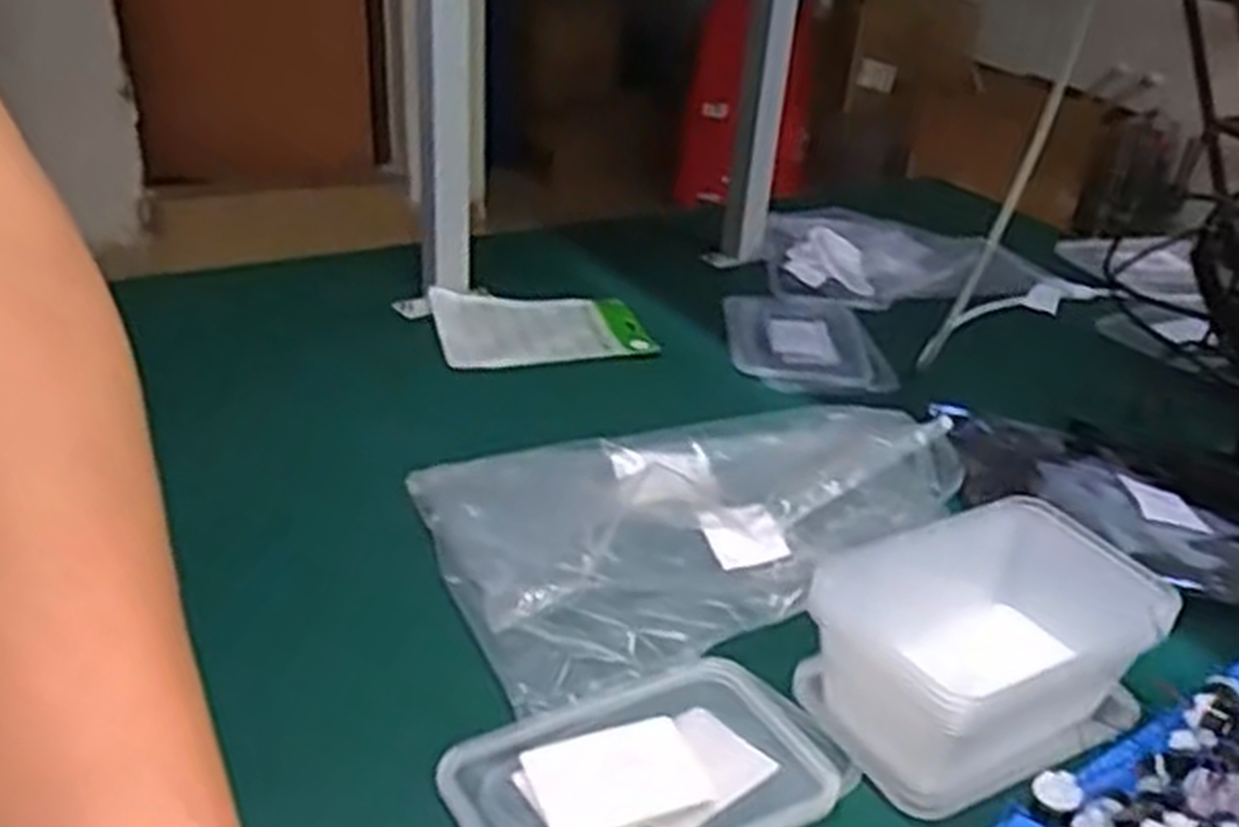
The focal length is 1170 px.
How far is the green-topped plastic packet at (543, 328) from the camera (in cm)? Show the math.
Edges: (433, 328), (645, 328)
Real size ≈ 17.2 cm
Size in the image = 645 - 433 = 212 px
Distance = focal length × real size / size in the image = 1170 × 17.2 / 212 = 94.9 cm
